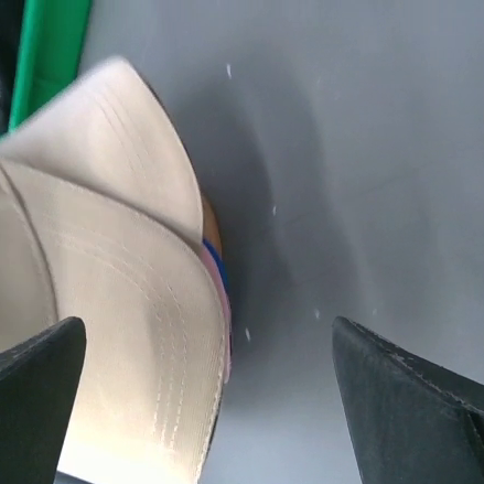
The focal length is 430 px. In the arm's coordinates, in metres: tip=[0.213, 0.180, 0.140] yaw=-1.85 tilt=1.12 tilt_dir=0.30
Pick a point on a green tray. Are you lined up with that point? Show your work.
Green tray: at (53, 35)
Going straight down, the gripper lands at: (382, 303)
Offset right in the image ~ -0.311 m
Offset up in the image ~ 0.243 m
Image right, in the arm's axes = (cos(yaw), sin(yaw)) = (cos(-1.85), sin(-1.85)) = (-0.276, -0.961)
Image up, in the arm's axes = (-sin(yaw), cos(yaw)) = (0.961, -0.276)
Move = offset right * image right + offset up * image up = -0.311 * (-0.276, -0.961) + 0.243 * (0.961, -0.276) = (0.319, 0.232) m
Target = tip + move = (0.213, 0.180) + (0.319, 0.232) = (0.532, 0.412) m
Distance to move = sqrt(0.319**2 + 0.232**2) = 0.394 m
Lined up (within 0.02 m)? 0.394 >= 0.02, so no
